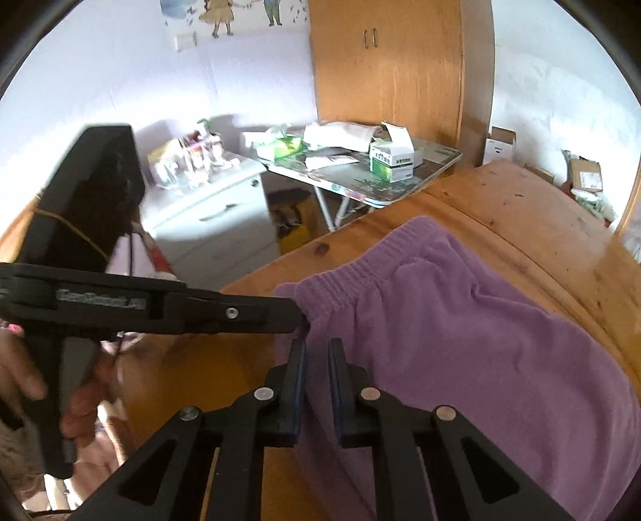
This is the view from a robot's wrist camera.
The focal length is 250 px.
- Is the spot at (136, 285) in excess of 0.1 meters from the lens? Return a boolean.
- False
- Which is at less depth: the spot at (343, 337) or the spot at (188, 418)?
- The spot at (188, 418).
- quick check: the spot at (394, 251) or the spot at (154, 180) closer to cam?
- The spot at (394, 251).
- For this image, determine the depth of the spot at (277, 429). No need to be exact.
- 0.06 meters.
